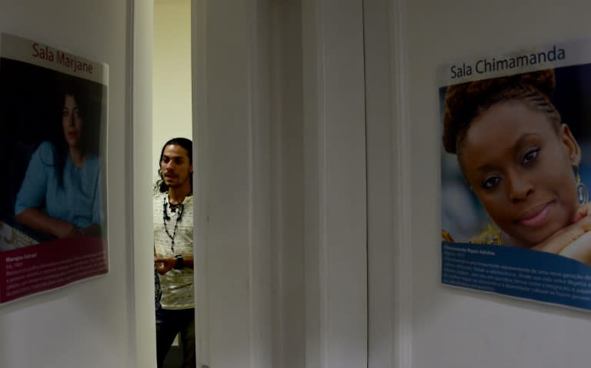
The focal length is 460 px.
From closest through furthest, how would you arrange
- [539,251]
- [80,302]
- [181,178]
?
1. [539,251]
2. [80,302]
3. [181,178]

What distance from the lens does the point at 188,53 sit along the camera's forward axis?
120 inches

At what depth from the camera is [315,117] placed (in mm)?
1115

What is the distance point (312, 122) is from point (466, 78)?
0.37m

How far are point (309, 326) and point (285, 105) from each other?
23.1 inches

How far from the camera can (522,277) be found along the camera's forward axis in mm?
854

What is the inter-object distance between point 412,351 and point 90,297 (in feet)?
2.38

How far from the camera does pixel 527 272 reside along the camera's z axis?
0.85 m

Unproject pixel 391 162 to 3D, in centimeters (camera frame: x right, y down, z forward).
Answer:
(23, -5, 109)

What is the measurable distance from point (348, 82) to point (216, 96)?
36cm

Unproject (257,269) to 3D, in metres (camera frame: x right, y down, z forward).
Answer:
(-0.10, 0.22, 1.20)

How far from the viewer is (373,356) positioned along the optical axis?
112cm

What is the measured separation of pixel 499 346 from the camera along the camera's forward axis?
2.93ft

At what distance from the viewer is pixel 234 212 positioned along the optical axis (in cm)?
121

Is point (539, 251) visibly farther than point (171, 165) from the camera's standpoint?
No

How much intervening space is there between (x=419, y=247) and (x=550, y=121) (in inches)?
14.7

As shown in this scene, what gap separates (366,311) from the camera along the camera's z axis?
113 cm

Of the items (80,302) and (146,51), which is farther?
(146,51)

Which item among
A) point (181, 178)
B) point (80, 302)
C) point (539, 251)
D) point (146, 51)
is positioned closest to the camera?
point (539, 251)

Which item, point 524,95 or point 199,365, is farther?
point 199,365

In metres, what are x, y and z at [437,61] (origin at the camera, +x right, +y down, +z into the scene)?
(0.30, -0.26, 0.99)

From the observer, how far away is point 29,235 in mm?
856

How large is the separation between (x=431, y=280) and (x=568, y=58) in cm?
51
